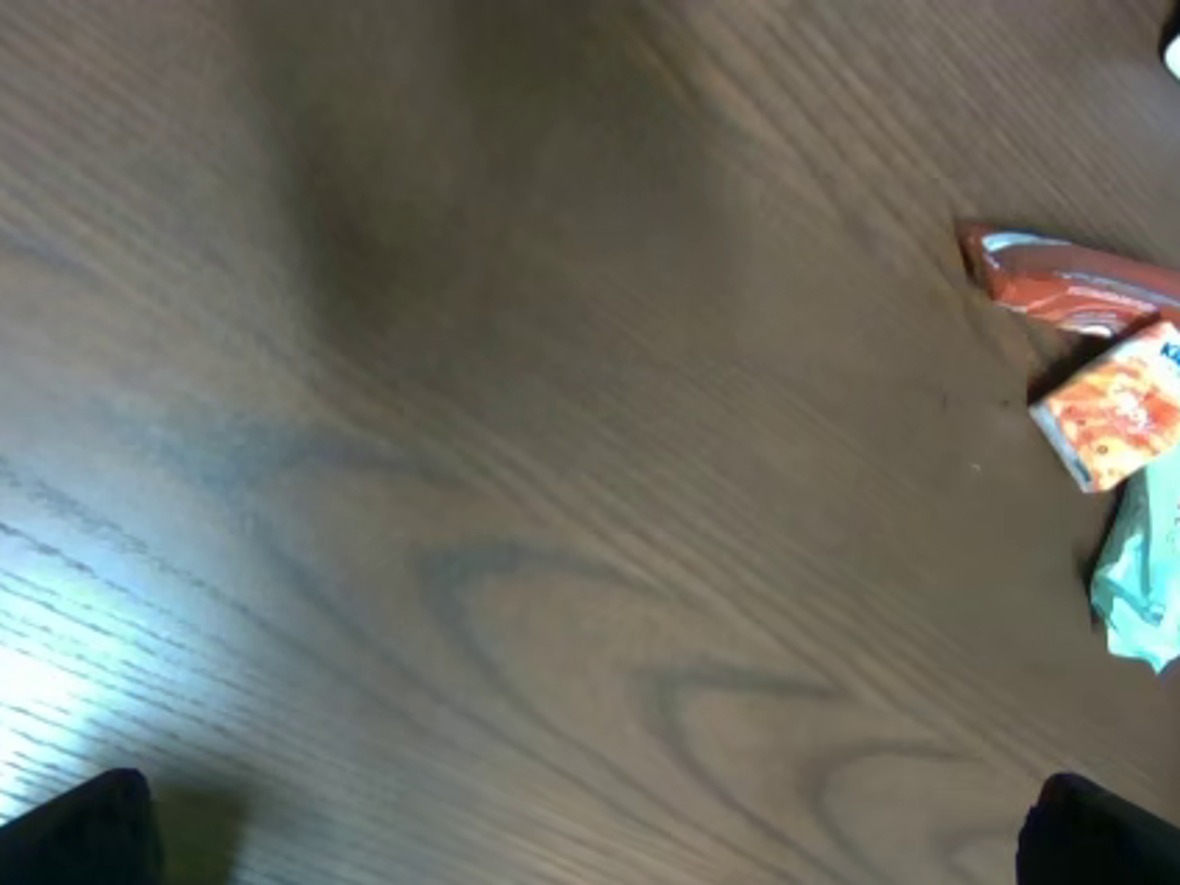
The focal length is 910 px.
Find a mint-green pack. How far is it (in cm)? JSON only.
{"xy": [1159, 546], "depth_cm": 44.2}
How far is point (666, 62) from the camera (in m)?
0.364
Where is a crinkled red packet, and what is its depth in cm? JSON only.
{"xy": [1086, 290], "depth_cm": 41.6}
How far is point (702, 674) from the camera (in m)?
0.400
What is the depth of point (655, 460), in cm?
38.0
